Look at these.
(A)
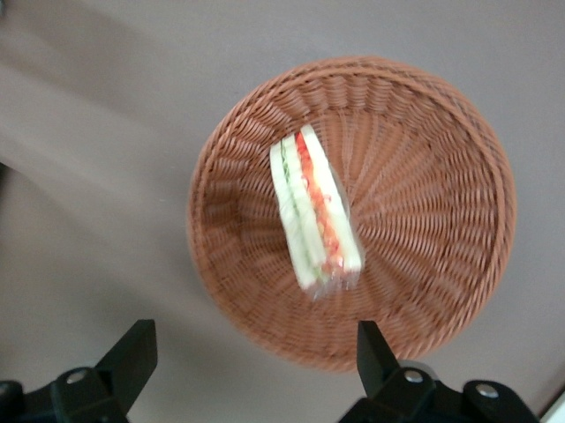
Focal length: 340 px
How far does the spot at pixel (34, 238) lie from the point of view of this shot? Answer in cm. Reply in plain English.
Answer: Somewhere near 39.1 cm.
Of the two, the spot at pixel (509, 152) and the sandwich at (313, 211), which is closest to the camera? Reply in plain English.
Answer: Going with the sandwich at (313, 211).
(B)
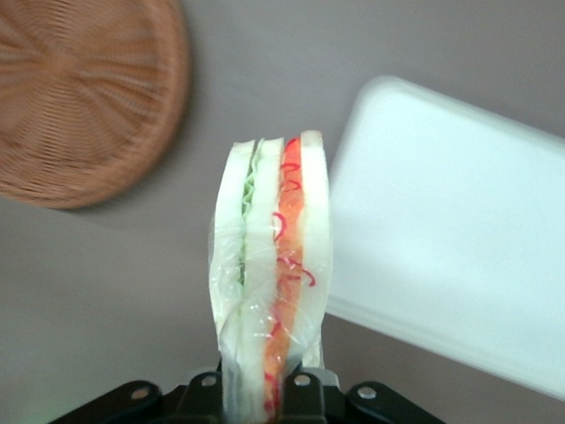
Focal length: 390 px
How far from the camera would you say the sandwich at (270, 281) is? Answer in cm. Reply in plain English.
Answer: The depth is 13.6 cm.
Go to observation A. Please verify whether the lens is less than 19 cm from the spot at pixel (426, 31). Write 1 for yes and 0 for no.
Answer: 0
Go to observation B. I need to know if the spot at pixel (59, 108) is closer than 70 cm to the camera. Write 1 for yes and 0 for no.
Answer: 1
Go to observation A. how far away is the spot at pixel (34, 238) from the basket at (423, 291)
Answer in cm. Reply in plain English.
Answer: My estimate is 43.4 cm.
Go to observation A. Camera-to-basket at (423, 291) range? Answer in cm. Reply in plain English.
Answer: About 34.6 cm from the camera.
